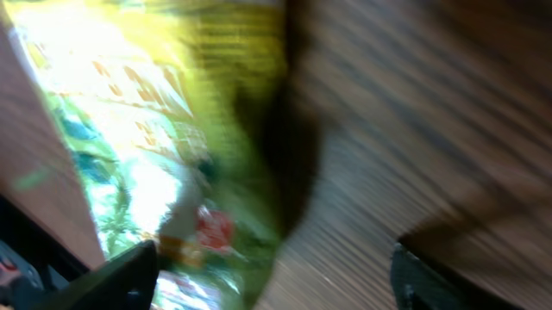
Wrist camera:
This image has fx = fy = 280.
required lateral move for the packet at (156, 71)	left
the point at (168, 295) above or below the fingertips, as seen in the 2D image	below
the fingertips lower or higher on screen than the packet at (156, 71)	lower
